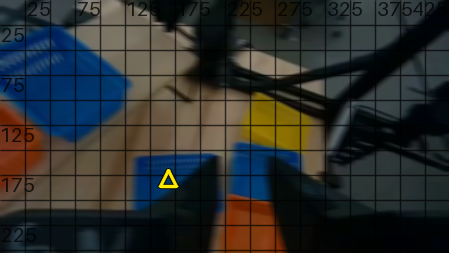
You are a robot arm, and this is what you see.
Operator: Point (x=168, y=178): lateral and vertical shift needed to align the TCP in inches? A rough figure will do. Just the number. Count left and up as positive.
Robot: 5, -8
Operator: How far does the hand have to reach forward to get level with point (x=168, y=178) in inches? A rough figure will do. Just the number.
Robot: 12
